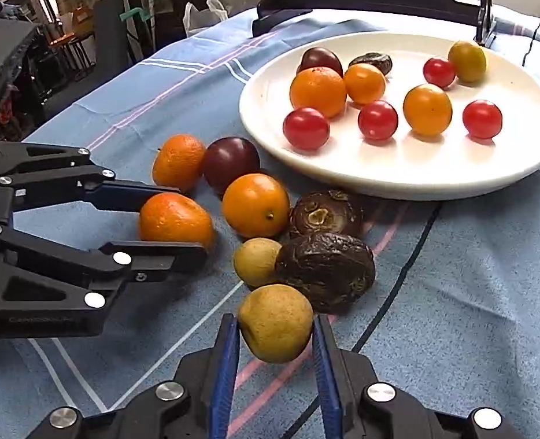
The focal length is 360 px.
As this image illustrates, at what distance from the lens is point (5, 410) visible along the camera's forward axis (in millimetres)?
145

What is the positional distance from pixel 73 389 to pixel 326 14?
0.599 m

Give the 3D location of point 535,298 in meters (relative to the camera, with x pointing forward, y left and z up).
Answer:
(0.141, -0.134, -0.039)

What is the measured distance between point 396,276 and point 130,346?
0.145 meters

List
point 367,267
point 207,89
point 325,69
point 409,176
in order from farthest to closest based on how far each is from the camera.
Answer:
point 207,89 > point 325,69 > point 409,176 > point 367,267

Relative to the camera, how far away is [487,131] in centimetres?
21.1

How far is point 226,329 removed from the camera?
0.353ft

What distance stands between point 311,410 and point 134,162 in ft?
0.845

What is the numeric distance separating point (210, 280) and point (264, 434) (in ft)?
0.297

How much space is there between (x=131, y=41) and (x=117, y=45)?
0.090 meters

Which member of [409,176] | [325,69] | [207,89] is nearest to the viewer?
[409,176]

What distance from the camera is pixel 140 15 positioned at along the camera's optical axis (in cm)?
156.0

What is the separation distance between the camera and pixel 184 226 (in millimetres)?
183

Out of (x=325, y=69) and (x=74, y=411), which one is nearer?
(x=74, y=411)

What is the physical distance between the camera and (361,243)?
15.1 cm

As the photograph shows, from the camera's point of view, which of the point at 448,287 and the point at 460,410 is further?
the point at 448,287

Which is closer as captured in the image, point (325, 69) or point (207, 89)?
point (325, 69)

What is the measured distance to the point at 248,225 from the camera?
194 millimetres

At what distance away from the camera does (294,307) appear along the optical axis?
0.384 feet

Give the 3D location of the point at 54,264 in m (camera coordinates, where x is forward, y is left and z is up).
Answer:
(0.129, 0.091, -0.018)

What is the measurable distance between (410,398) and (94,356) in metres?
0.166

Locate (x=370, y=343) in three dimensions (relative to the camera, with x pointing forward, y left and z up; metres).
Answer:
(0.151, -0.046, -0.056)

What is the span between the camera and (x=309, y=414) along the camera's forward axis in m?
0.133
